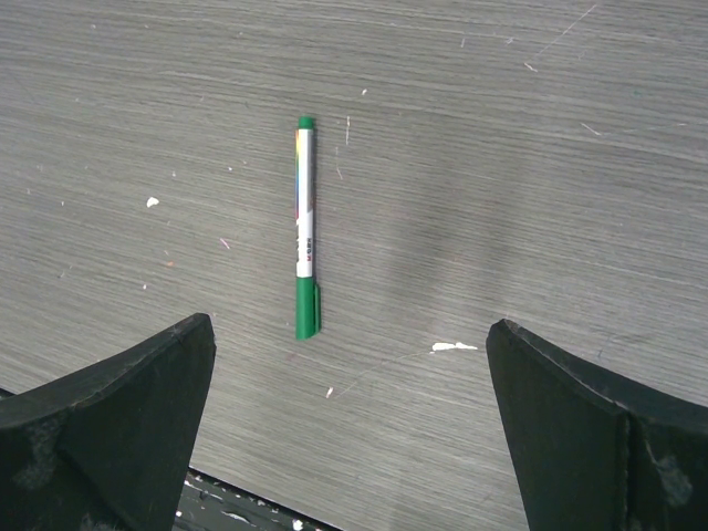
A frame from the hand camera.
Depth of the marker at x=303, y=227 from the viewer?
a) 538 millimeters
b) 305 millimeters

b) 305 millimeters

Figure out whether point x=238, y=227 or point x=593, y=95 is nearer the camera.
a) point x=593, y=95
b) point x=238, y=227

a) point x=593, y=95

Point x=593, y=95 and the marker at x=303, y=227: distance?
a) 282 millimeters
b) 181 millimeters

b) 181 millimeters

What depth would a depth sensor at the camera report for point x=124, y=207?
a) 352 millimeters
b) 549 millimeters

a) 352 millimeters

